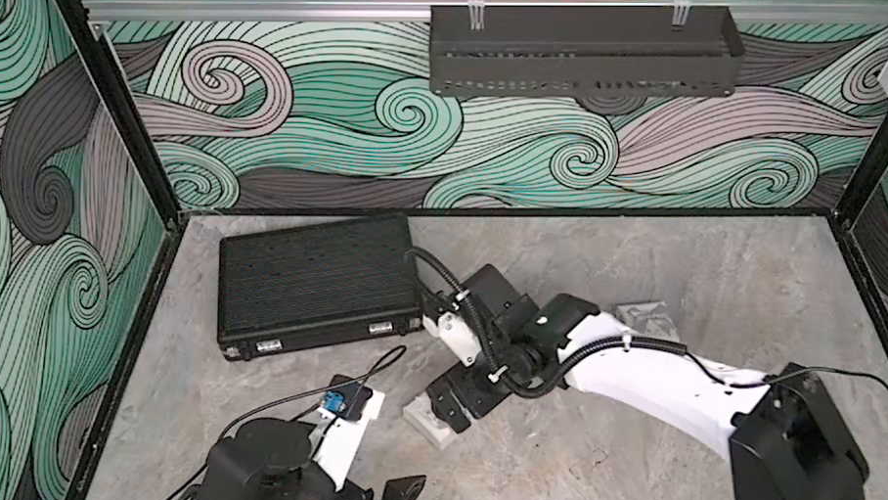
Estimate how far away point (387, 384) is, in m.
1.017
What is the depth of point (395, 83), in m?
1.092
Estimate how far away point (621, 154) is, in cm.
120.2
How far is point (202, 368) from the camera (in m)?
1.038
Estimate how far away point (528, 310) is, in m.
0.729
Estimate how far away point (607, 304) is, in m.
1.111
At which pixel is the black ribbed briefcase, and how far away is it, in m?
(281, 293), 1.050 m
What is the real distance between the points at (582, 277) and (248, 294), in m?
0.518
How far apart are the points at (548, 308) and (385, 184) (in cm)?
61.3
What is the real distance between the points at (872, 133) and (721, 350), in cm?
45.3
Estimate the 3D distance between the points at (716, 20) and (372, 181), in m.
0.600
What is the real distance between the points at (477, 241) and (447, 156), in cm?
15.2
